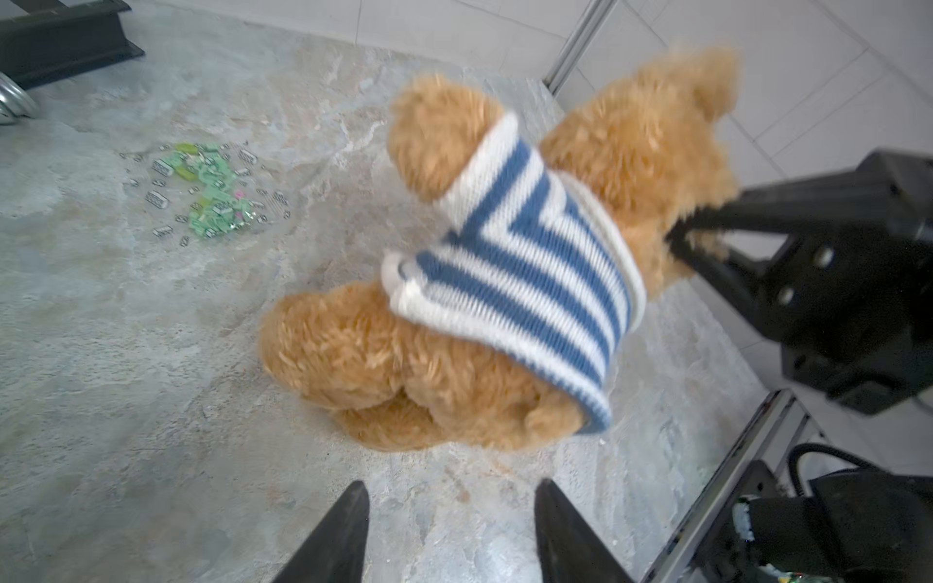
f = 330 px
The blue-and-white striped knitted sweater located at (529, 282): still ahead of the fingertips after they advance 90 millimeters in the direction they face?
no
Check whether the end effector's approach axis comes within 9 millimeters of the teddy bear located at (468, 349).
no
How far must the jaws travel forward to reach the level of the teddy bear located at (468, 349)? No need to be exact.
around 5 centimeters
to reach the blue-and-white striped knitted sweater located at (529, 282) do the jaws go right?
yes
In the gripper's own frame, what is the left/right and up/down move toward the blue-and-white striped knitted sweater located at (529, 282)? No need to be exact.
right by 3 centimeters; up by 4 centimeters
